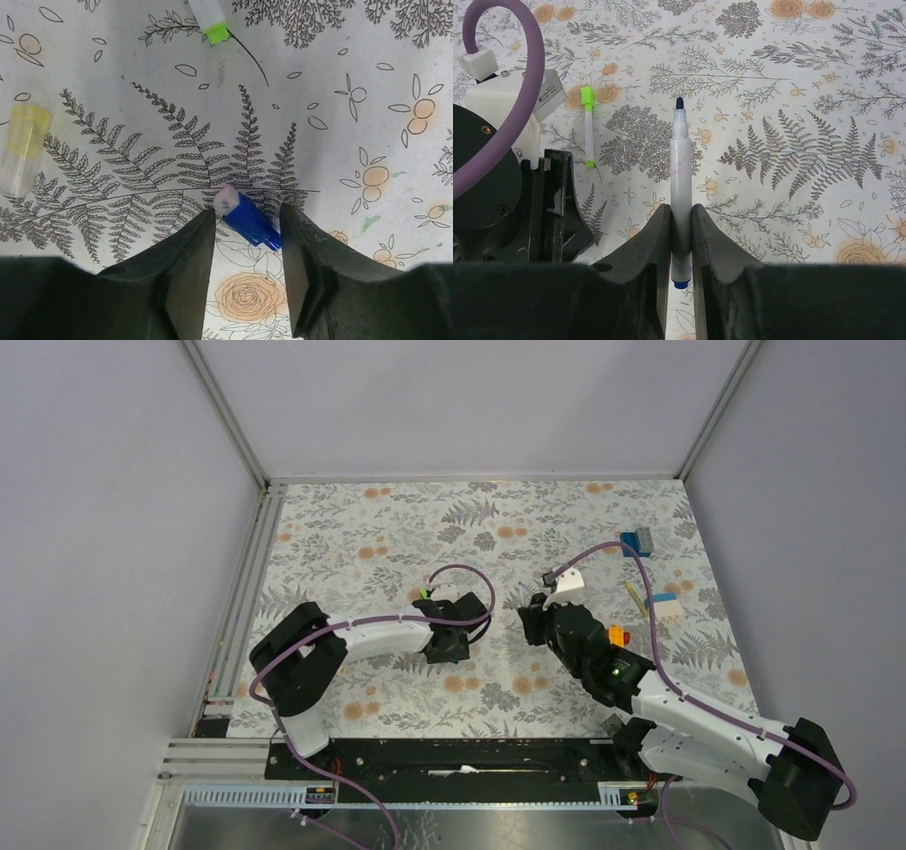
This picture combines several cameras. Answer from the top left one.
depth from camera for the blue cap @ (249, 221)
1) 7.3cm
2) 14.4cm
2
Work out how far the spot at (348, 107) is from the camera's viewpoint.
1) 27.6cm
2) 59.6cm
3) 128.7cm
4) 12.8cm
4
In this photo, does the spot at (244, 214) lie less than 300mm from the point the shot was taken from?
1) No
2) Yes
2
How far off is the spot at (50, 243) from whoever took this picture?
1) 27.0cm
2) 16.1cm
2
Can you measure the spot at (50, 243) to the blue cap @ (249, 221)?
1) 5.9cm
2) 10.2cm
2
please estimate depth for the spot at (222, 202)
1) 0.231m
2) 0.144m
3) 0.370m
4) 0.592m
2
